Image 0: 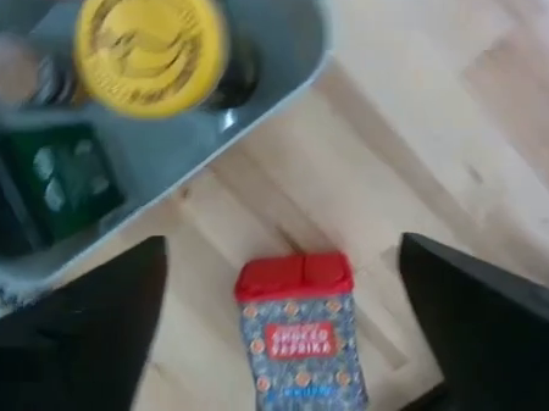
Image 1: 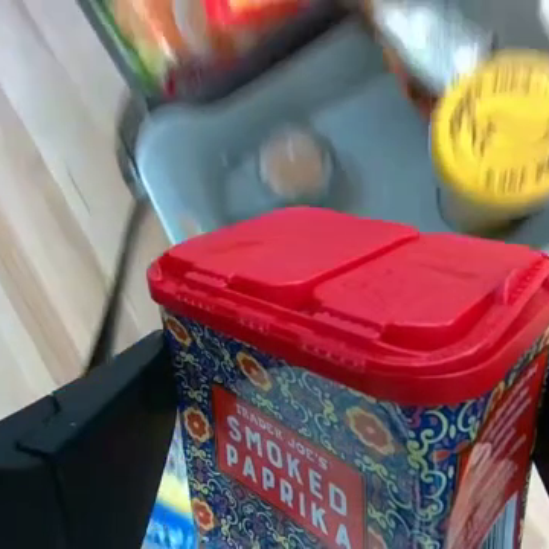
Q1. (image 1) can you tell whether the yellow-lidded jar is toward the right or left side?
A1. right

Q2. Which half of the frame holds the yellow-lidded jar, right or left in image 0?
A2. left

